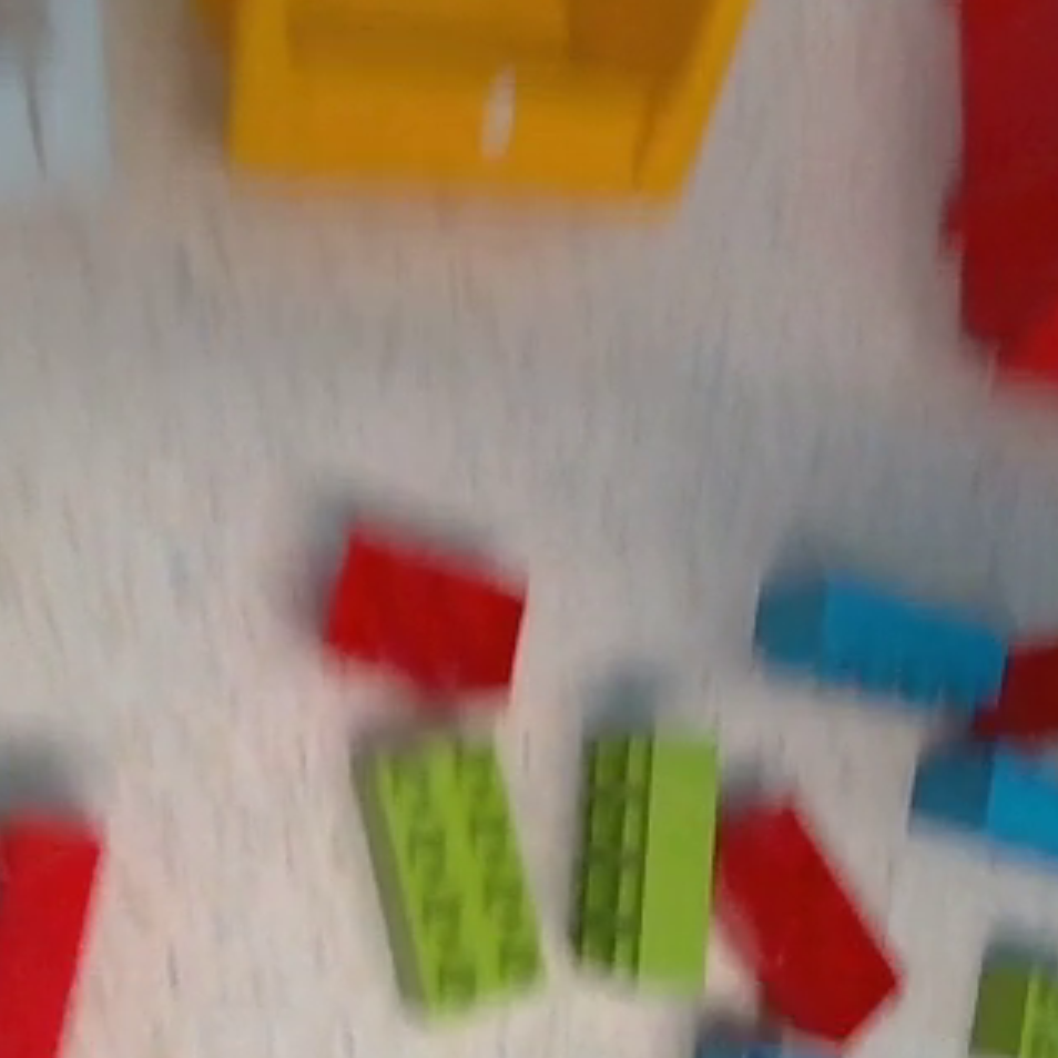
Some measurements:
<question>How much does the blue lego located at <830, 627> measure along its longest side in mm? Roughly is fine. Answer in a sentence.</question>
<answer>From one end to the other, the blue lego located at <830, 627> is roughly 70 mm.</answer>
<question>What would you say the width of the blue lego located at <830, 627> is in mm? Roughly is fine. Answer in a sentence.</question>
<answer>The span of the blue lego located at <830, 627> from edge to edge is 27 mm.</answer>
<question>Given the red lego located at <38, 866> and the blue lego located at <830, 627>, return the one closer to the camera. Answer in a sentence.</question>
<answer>Checking the red lego located at <38, 866> against the blue lego located at <830, 627>, the one with less depth is the red lego.</answer>
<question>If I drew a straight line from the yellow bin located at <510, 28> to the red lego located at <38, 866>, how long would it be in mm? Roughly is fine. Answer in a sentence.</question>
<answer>The red lego located at <38, 866> lies at a distance from the yellow bin located at <510, 28> of about 257 mm.</answer>
